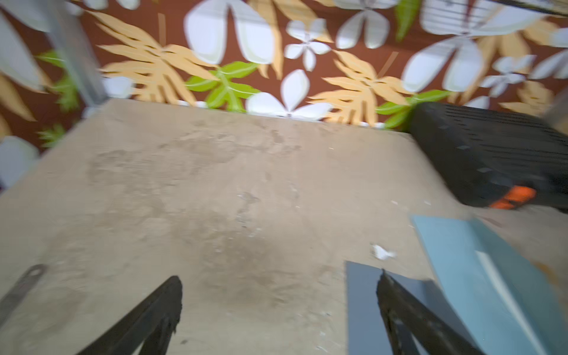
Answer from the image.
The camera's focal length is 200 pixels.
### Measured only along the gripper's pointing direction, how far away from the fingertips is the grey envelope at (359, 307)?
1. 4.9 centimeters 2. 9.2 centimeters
2

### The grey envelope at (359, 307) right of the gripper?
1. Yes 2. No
1

